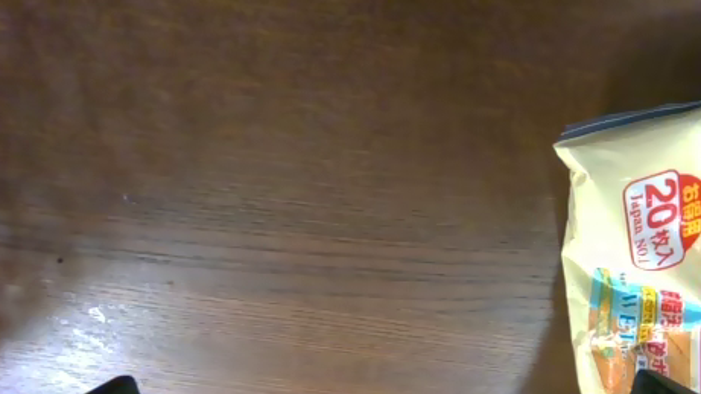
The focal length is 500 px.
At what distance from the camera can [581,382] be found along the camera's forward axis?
0.708 ft

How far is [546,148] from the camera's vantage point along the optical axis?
0.204 meters

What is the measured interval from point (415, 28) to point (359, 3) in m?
0.024

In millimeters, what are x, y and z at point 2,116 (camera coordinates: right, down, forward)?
(-149, -34, 225)

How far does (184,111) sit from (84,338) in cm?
13.5

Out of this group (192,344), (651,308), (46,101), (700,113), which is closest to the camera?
(700,113)

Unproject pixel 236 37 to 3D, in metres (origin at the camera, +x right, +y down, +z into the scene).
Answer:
(-0.045, -0.063, 0.204)

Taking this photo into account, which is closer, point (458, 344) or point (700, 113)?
point (700, 113)

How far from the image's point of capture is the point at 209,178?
22.4cm

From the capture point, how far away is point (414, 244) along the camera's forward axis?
0.224m

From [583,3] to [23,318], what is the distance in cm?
29.8

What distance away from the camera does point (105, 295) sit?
0.250 metres

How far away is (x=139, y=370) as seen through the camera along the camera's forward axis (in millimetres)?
263

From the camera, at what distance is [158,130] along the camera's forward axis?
0.721ft

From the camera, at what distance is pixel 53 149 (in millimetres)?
228

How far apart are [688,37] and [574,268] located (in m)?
0.103

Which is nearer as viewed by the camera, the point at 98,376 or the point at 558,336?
the point at 558,336

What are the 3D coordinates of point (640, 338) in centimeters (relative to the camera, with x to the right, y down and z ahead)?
(12.2, 5.9, 19.5)

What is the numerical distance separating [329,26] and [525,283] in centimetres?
14.2

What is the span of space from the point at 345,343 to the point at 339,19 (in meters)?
0.150

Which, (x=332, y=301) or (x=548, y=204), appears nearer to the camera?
(x=548, y=204)

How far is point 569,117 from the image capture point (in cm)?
19.9

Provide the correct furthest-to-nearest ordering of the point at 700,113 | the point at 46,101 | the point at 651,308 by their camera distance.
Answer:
the point at 46,101 → the point at 651,308 → the point at 700,113
